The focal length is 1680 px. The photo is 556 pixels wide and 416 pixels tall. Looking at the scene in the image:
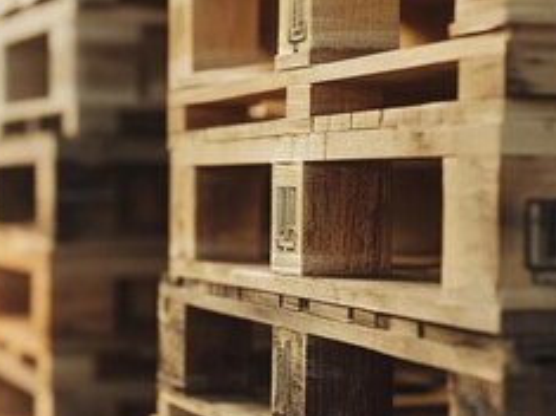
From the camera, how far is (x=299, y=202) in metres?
2.76

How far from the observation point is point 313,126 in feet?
8.93

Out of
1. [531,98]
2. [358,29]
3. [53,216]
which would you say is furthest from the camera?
[53,216]

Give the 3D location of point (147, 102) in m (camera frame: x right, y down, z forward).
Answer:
(-0.32, -0.26, 4.16)

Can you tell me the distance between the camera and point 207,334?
10.9 ft

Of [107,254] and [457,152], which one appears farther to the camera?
[107,254]

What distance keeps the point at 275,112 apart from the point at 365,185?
902 millimetres

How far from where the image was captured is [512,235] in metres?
2.19

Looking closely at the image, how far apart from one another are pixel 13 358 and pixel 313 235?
1868 millimetres

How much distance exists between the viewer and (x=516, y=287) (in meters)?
2.19

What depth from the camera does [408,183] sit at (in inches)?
154

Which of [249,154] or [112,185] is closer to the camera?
[249,154]

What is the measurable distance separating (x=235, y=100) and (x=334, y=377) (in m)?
0.66

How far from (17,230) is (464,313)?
2.37 metres

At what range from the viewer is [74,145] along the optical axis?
4.08 meters

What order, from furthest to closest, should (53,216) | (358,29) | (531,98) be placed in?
1. (53,216)
2. (358,29)
3. (531,98)

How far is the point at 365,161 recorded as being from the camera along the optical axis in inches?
107

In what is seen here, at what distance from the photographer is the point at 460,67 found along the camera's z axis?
229cm

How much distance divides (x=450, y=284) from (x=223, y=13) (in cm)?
117

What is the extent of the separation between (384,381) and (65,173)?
1544 millimetres

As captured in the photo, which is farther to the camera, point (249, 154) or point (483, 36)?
point (249, 154)

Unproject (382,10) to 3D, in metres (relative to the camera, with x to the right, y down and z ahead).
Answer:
(0.17, -0.32, 2.72)

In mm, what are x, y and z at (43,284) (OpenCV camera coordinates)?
(-572, 188, 4078)
